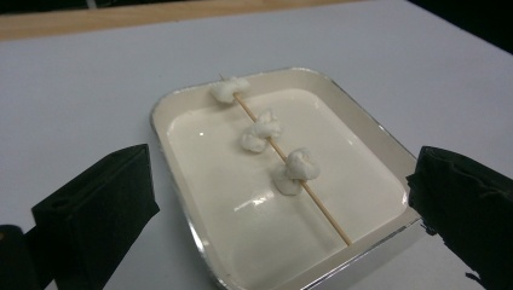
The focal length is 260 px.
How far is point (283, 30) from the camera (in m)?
0.312
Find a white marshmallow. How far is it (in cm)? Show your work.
Location: (304, 169)
Edge pixels: (286, 163), (317, 163)
Size in pixels = 317 - 286 = 31 px
Real size ≈ 1.9 cm
Depth = focal length × real size / size in pixels = 260 × 1.9 / 31 = 15.9 cm
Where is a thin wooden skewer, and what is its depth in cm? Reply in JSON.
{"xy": [237, 96], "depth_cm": 19.4}
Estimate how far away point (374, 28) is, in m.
0.354
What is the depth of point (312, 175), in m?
0.155
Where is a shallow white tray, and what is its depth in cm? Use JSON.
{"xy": [271, 245], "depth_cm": 14.1}
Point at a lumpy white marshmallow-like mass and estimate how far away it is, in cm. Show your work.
Location: (223, 90)
Edge pixels: (216, 98), (241, 79)
Size in pixels = √((241 - 216)² + (98 - 79)²) = 31 px
Real size ≈ 2.4 cm
Depth = focal length × real size / size in pixels = 260 × 2.4 / 31 = 20.1 cm
